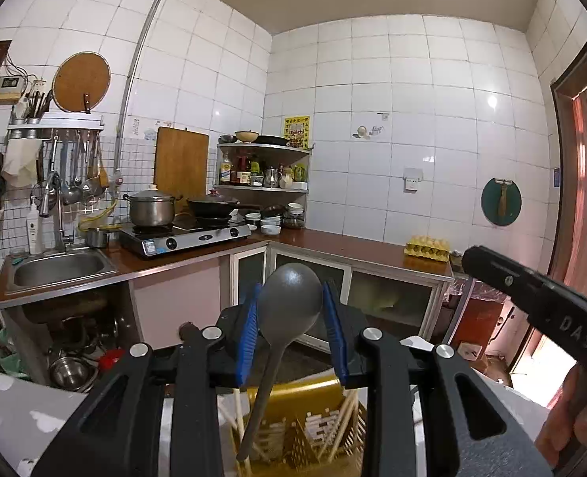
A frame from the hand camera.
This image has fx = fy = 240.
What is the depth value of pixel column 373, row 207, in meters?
That's 1.75m.
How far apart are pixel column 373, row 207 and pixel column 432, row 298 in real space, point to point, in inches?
About 34in.
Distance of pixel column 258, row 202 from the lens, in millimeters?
The depth is 2093mm.
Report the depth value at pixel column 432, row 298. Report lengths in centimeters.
Maybe 108cm.
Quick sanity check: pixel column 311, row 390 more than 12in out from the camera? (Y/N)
N.
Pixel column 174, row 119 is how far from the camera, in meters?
1.37m, roughly.
